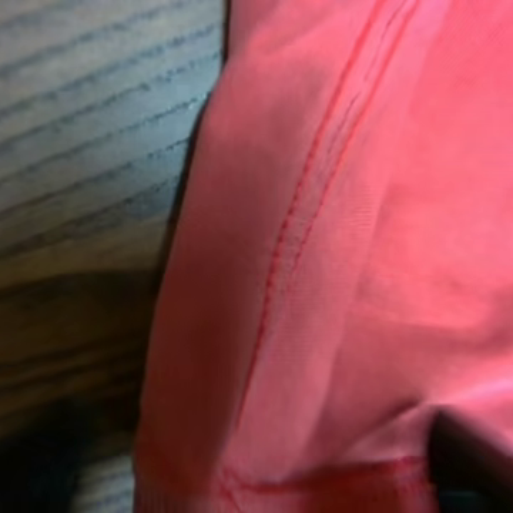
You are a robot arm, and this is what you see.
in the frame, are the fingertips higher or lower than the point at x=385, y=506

higher

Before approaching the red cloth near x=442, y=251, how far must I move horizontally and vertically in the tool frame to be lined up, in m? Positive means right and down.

[0.046, -0.023]

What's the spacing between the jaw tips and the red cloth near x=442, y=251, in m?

0.061

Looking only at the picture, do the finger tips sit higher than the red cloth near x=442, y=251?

no

